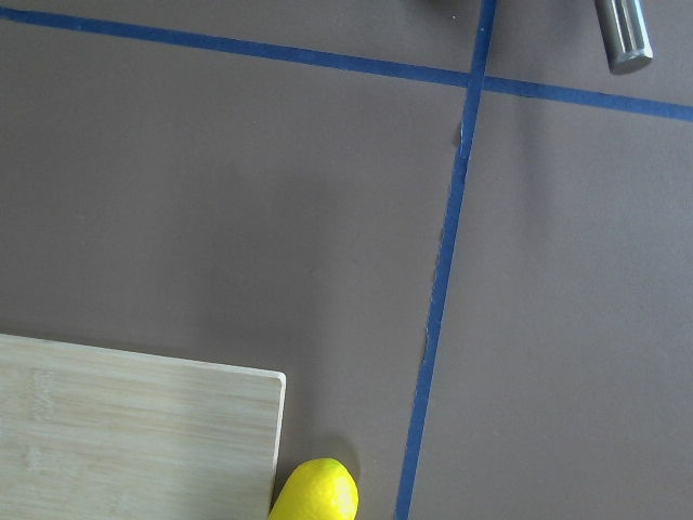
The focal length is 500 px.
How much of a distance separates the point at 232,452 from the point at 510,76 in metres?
0.340

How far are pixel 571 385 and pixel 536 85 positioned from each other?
0.220 metres

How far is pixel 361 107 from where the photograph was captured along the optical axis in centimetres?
36.4

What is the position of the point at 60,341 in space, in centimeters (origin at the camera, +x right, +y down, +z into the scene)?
(-21.6, 6.3, 37.6)

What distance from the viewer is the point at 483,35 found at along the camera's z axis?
1.178 feet

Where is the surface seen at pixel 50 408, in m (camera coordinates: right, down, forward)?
(-0.216, 0.110, 0.363)

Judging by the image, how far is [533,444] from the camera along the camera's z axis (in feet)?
1.212

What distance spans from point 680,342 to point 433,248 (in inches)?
7.59

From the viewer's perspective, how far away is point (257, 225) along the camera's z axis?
0.370 m

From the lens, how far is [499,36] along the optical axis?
359 mm

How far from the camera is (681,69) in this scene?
356 mm

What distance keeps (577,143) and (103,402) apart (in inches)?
15.44

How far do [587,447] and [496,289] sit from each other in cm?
13.5

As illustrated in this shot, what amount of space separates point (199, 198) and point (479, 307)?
221 millimetres

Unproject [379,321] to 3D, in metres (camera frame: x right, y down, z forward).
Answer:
(0.024, 0.047, 0.370)

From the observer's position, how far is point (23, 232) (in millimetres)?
376

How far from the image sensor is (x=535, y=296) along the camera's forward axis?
0.365m

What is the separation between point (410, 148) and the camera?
1.194 ft
